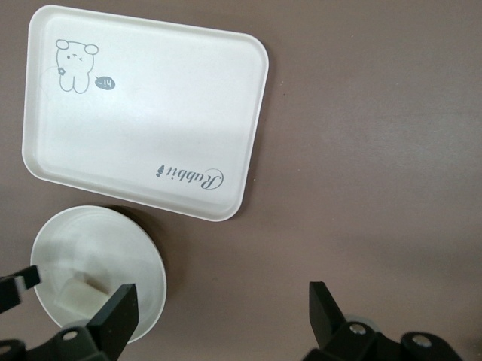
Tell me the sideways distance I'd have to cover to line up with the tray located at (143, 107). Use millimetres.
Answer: left by 111 millimetres
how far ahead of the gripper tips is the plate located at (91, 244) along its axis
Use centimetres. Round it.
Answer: 24 centimetres
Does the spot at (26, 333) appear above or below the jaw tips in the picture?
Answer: below
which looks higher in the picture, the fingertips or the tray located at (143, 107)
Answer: the tray located at (143, 107)
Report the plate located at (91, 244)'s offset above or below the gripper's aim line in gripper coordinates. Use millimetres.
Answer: down by 56 millimetres
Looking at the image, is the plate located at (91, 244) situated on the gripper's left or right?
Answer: left
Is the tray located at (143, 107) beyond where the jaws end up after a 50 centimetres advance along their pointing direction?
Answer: no
